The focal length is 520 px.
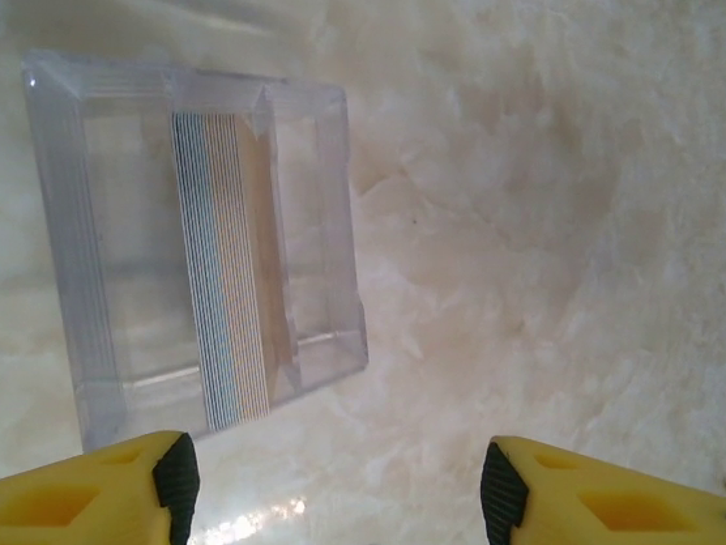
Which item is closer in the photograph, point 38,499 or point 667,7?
point 38,499

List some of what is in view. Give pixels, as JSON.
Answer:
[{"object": "credit cards", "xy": [233, 268]}, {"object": "clear case", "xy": [193, 247]}]

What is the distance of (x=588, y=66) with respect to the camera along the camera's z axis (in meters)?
0.346

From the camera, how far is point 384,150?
24.9 centimetres

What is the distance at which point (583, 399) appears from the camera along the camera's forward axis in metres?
0.368

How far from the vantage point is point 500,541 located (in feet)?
0.286

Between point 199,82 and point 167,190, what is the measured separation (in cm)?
4.3

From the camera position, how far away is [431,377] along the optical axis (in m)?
0.278

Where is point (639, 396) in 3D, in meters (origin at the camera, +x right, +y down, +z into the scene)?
(0.218, 0.098, 0.416)

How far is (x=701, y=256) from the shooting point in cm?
46.8

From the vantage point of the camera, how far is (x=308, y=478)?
23.5 centimetres

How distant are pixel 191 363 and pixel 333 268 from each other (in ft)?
0.248

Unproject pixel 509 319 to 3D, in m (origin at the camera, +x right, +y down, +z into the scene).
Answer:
(0.088, 0.028, 0.313)

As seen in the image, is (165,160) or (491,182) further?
(491,182)

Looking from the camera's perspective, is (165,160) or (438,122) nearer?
(165,160)

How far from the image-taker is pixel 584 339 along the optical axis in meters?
0.364

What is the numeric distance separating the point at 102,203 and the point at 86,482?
0.429ft

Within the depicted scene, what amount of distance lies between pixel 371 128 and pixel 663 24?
30.2cm
